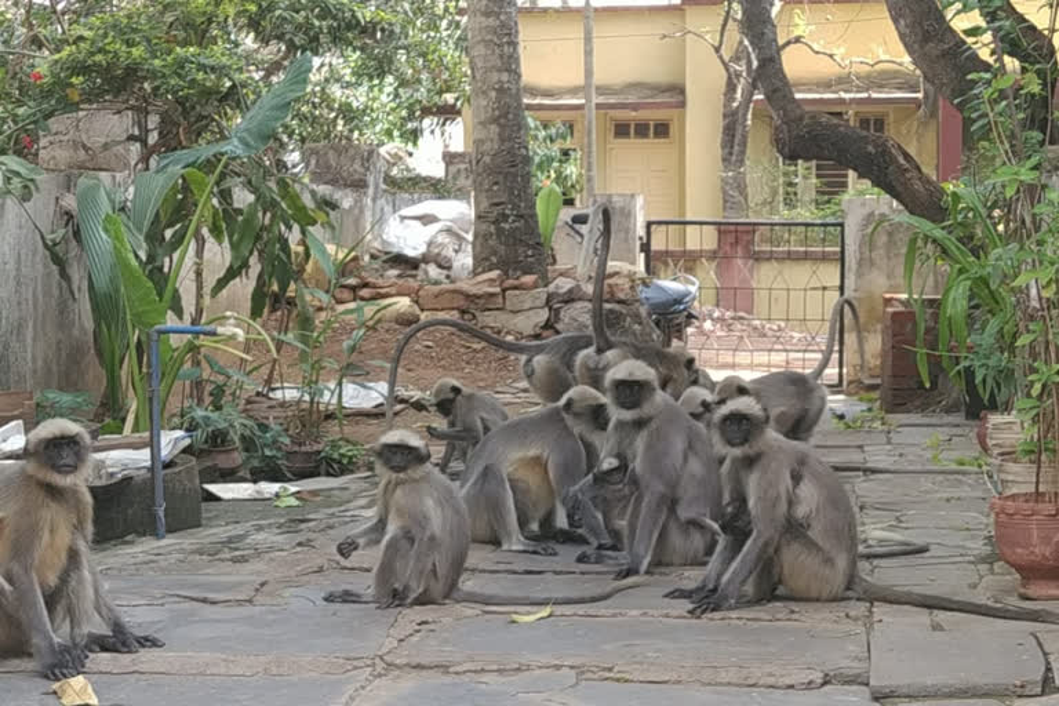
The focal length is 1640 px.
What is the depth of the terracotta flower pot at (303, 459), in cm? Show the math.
Edge pixels: (284, 461), (320, 461)
Real size ~ 20.1 cm
Size in the image = 320 - 284 = 36 px
Distance from the camera = focal length * real size / size in the image = 1640 * 20.1 / 36 = 915.7 cm
